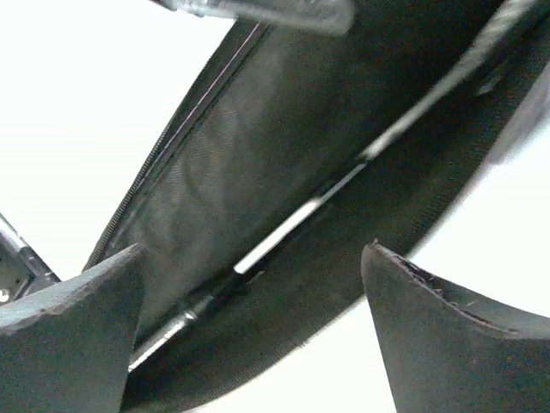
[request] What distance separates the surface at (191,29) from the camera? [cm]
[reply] 41.3 centimeters.
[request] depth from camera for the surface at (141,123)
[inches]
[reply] 15.8 inches.
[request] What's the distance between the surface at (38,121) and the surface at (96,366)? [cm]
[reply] 45.1 centimeters.
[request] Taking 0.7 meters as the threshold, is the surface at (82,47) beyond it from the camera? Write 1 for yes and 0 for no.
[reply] 0
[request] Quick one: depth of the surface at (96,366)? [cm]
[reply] 9.8 centimeters.
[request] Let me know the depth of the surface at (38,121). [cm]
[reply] 44.4 centimeters.
